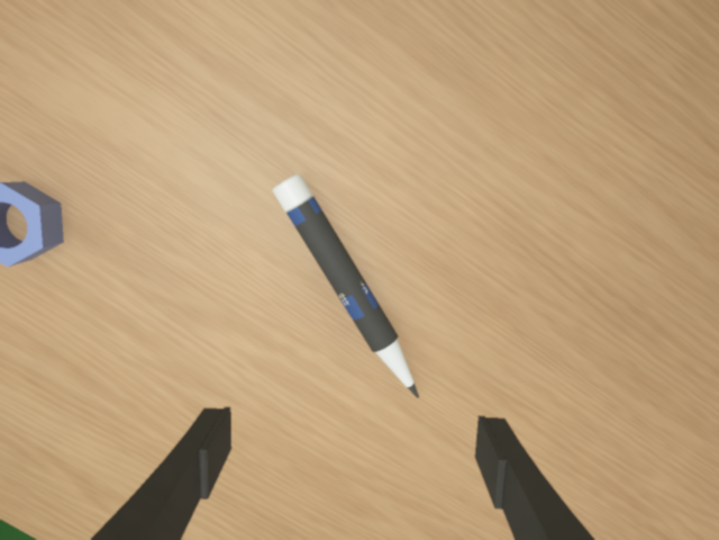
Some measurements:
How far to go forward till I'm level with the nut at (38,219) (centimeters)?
~14.1 cm
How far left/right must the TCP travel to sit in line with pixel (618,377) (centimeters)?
right 15.7 cm
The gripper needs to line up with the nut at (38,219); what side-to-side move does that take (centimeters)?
left 16.7 cm
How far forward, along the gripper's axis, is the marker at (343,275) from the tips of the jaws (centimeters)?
~14.6 cm
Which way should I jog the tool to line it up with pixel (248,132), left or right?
left
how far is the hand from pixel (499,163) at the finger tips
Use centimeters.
~19.6 cm
